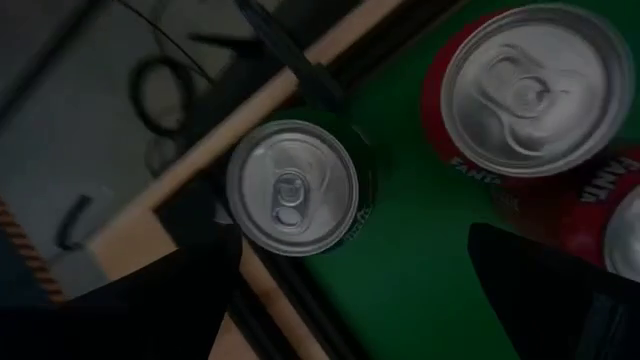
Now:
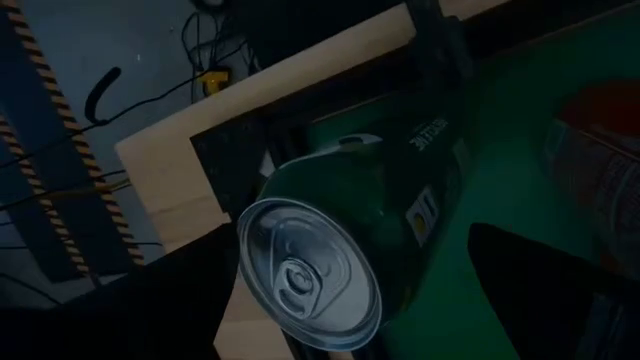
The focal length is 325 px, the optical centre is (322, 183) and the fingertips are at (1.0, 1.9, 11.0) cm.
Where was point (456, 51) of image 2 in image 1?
[327, 84]
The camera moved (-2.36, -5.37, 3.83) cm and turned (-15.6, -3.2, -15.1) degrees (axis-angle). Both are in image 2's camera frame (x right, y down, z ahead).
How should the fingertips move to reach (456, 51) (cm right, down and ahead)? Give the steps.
Same point in image 1: (327, 84)
Lens distortion: small
Without the rotation = (327, 84) rotated by (15.6, 3.2, 15.1) degrees = (389, -16)
Parallax in x = 389 − 456 = -67 px
Pixels from centre = 389 − 322 = 67 px
Depth = (focal length × move right − pixels from centre × move ahead) / parallax = (325 × (-2.36) − 67 × 3.83) / (-67) = (-767 − 256.61) / (-67) = -1023.61 / (-67) = 15.3 cm
Right of the camera = (x − centre x) × depth / focal length = (456 − 322) × 15.3 / 325 = 6.3 cm
Down from the camera = (y − centre y) × depth / focal length = (51 − 183) × 15.3 / 325 = -6.2 cm
From the fingertips = (right, down, depth) − fingertips = (6.3, -6.2, 15.3) − (1.0, 1.9, 11.0) = (5.3, -8.1, 4.3) cm
Between the fingers? no
